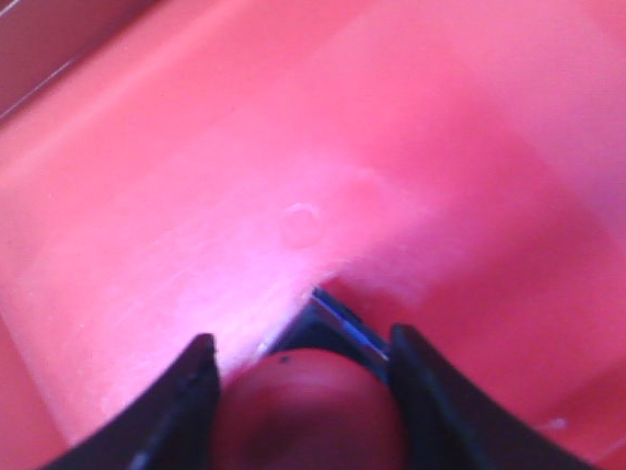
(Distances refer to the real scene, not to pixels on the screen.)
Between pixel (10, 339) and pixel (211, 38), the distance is 13.5 cm.
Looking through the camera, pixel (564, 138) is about 17.3 cm away.
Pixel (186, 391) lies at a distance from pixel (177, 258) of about 11.2 cm.
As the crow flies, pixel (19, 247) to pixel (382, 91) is 14.9 cm.
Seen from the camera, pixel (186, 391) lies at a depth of 8.7 cm.
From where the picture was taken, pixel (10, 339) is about 20.2 cm away.
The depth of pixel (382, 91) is 18.6 cm.
